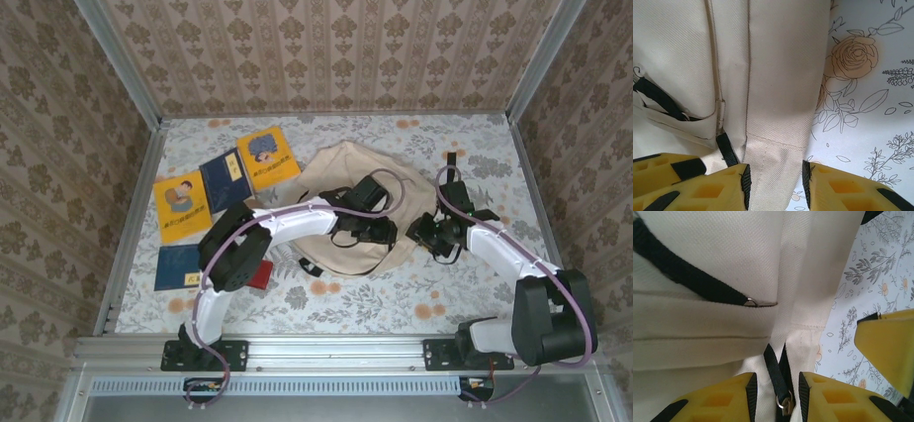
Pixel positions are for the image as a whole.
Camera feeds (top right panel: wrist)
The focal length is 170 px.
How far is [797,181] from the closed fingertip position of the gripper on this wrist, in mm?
68

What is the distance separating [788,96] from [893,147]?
0.250ft

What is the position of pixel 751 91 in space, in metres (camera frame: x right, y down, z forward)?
(-0.017, -0.010, 0.119)

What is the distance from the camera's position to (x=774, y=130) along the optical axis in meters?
0.125

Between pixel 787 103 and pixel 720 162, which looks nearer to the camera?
pixel 787 103

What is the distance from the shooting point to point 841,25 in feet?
0.341

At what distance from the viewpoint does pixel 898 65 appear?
0.318 feet

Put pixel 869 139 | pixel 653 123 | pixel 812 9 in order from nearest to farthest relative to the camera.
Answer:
pixel 812 9 → pixel 869 139 → pixel 653 123

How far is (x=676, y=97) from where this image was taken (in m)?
0.127

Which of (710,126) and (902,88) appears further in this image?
(710,126)

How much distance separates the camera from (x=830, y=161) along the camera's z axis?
0.436ft

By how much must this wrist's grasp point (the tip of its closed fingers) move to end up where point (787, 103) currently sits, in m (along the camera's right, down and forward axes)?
(0.008, -0.037, 0.023)

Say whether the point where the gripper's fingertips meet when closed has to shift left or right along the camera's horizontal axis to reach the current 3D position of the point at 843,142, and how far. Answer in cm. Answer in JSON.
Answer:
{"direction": "right", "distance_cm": 4.9}

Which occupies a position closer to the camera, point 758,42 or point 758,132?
point 758,42

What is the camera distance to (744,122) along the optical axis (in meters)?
0.128

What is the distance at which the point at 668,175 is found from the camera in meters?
0.123

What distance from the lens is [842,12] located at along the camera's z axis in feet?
0.333

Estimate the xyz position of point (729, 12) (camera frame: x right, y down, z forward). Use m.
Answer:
(-0.027, -0.055, 0.101)

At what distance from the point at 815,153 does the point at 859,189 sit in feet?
0.242

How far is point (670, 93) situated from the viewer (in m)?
0.127

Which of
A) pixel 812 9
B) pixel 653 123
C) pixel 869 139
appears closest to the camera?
pixel 812 9

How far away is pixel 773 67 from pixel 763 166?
0.078 metres

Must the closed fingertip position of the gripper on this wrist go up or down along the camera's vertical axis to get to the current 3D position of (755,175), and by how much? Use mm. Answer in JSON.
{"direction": "down", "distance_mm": 22}

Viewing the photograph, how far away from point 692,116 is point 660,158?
4.4 centimetres

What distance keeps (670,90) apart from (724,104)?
0.134ft

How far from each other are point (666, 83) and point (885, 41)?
146 millimetres

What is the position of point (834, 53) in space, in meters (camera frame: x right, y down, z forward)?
(0.038, -0.033, 0.110)
